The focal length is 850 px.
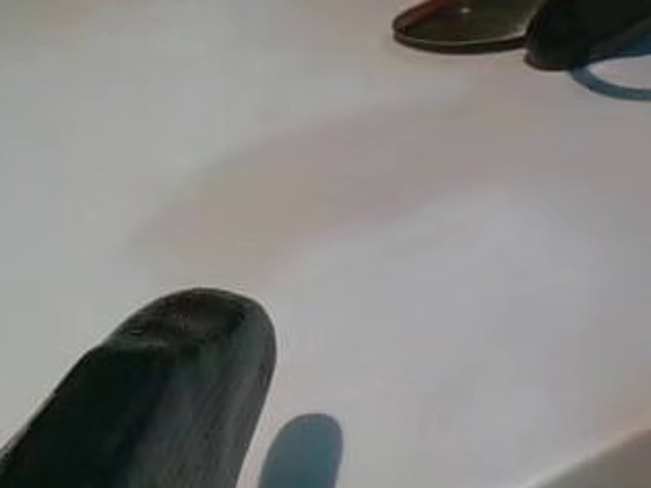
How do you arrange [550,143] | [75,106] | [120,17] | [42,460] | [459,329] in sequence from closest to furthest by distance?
[42,460], [459,329], [550,143], [75,106], [120,17]

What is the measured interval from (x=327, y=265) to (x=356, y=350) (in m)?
0.030

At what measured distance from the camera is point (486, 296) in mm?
168

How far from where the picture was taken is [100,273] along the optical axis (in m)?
0.223

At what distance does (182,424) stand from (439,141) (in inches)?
5.90

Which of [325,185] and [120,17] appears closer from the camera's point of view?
[325,185]

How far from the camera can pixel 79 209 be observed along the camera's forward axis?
0.254 metres

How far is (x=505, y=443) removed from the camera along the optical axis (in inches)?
5.51

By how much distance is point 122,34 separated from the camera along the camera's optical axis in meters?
0.364

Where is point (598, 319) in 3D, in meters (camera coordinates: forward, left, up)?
(0.153, -0.052, -0.014)

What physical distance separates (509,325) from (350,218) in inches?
2.30

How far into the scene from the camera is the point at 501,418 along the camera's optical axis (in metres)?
0.144

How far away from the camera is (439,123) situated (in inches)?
8.86

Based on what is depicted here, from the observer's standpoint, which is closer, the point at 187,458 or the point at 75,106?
the point at 187,458

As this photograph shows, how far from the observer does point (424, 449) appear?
0.473 ft

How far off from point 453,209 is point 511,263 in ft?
0.085

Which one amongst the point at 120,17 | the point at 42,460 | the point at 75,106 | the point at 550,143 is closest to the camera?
the point at 42,460

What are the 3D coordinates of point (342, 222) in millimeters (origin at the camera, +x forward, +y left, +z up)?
(205, -5, 5)

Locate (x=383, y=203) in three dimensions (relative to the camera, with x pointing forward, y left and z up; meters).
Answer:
(0.205, -0.014, 0.010)

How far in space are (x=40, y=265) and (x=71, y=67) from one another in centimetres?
14.1

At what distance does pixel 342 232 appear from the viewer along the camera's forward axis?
0.201 m

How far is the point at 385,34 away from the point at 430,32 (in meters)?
0.020

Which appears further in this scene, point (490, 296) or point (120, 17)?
point (120, 17)
